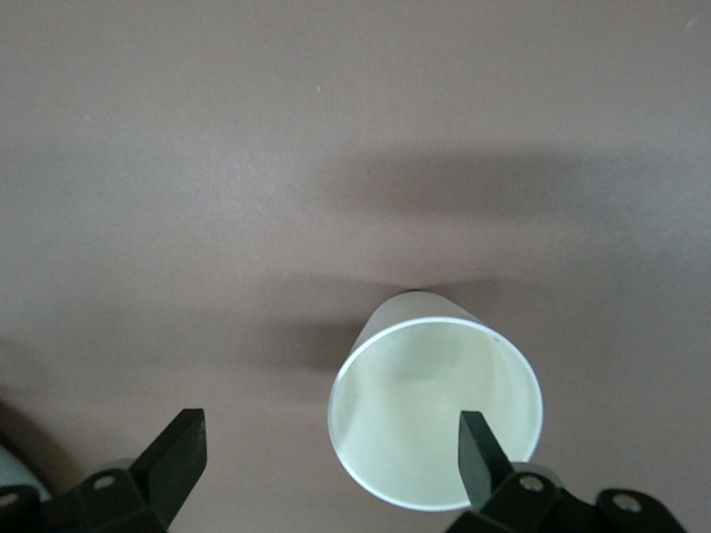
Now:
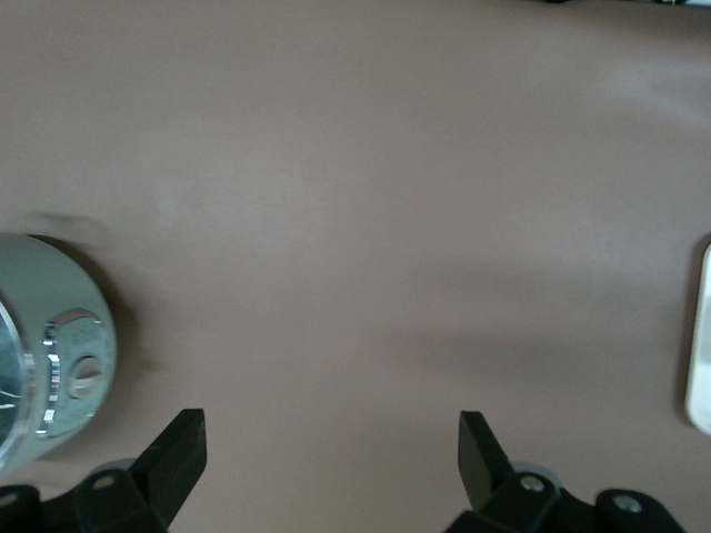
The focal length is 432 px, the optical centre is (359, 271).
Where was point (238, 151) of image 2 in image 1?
[276, 190]
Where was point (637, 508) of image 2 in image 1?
on the gripper
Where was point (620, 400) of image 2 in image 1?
out of view
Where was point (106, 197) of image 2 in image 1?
[23, 298]
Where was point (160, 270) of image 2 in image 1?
[149, 426]
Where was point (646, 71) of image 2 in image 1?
out of view
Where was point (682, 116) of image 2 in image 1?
out of view
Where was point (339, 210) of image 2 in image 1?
[496, 298]
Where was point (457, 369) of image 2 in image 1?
out of view
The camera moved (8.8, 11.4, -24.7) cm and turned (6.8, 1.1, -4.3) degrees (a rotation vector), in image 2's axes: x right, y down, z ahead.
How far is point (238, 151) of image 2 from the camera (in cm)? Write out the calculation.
In image 1: (276, 190)
Lens distortion: small
Corrected for the turn = (276, 190) rotated by (-6.8, -1.1, 4.3) degrees = (273, 236)
Parallax in y = 236 − 151 = 85 px
Pixels from centre = 236 − 271 = -35 px
Depth = (focal length × move down − pixels from centre × move ahead) / parallax = (432 × 11.4 − (-35) × (-24.7)) / 85 = (4924.8 − 864.5) / 85 = 4060.3 / 85 = 47.8 cm
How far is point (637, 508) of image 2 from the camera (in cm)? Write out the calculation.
In image 1: it moves with the camera, so can't triangulate
Depth by eye ≈ 9.2 cm
